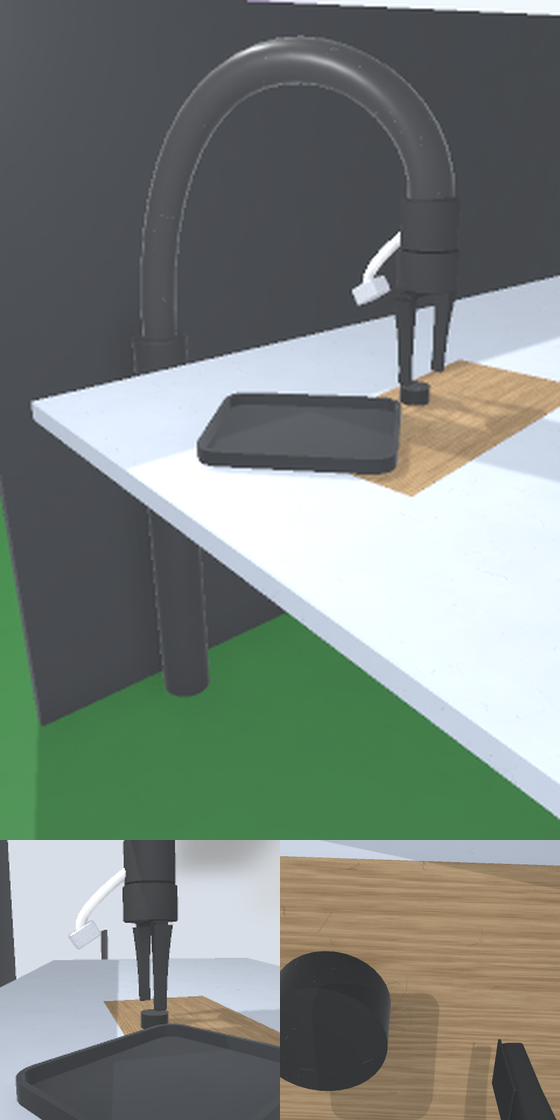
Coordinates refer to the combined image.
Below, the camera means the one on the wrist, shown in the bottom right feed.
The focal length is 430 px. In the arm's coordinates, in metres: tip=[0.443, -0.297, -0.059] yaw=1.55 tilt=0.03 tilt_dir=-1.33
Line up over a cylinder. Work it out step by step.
Cylinder: pixel (324, 1022)
Where the gripper would land: (369, 1045)
Offset right in the picture ≈ -0.013 m
Offset up in the picture ≈ 0.009 m
Picture right, in the arm's axes = (cos(yaw), sin(yaw)) = (cos(1.55), sin(1.55)) = (0.021, 1.000)
Picture up, in the arm's axes = (-sin(yaw), cos(yaw)) = (-1.000, 0.021)
Move = offset right · picture right + offset up · picture up = -0.013 · (0.021, 1.000) + 0.009 · (-1.000, 0.021) = (-0.009, -0.013) m
Goal = tip + move = (0.443, -0.297) + (-0.009, -0.013) = (0.434, -0.310) m
Length of the move = √((-0.009)² + (-0.013)²) = 0.016 m
Lined up already (within 0.02 m)? 0.016 < 0.02, so yes
